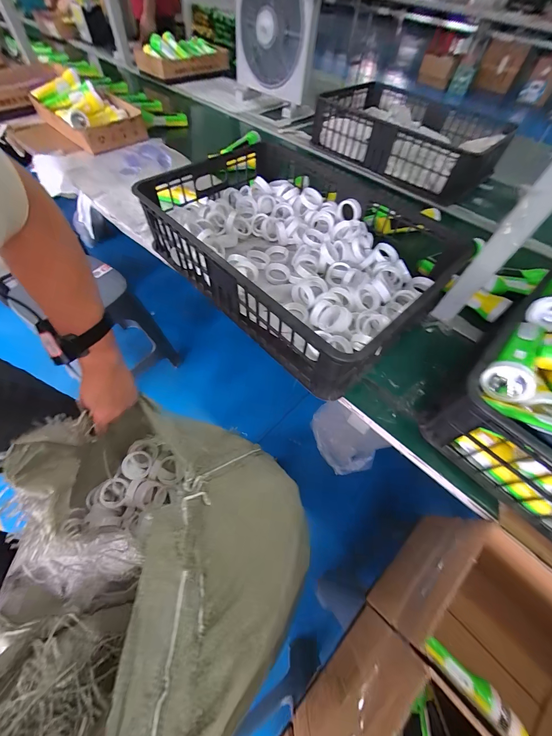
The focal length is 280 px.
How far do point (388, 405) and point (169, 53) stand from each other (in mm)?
1718

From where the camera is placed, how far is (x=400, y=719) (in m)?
0.30

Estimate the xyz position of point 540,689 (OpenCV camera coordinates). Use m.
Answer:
(0.461, 0.561, 0.484)

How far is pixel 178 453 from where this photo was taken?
17.92 inches

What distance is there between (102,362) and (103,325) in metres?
0.06

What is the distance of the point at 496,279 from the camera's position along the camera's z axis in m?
0.60

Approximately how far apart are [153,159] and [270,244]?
0.55 m

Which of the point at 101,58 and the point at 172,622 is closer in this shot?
the point at 172,622

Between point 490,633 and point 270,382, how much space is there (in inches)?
44.23

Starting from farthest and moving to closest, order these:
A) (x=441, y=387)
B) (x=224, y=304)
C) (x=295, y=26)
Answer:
1. (x=295, y=26)
2. (x=224, y=304)
3. (x=441, y=387)

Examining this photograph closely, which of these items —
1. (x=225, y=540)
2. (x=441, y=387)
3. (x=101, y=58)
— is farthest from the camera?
(x=101, y=58)

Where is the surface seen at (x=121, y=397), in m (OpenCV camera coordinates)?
(-0.246, 0.047, 0.442)

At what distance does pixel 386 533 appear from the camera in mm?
880

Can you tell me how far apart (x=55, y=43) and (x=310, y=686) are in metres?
2.67

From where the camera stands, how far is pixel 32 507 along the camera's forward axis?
36.1 cm

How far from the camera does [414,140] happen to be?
0.77m

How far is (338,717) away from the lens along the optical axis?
1.189ft

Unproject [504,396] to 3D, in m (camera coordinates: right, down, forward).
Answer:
(0.293, 0.037, 0.355)

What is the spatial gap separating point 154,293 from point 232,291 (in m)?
1.01

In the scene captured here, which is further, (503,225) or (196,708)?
(503,225)

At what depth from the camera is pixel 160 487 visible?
1.778ft

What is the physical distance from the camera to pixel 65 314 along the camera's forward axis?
368 mm

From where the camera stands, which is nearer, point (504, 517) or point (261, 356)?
point (504, 517)
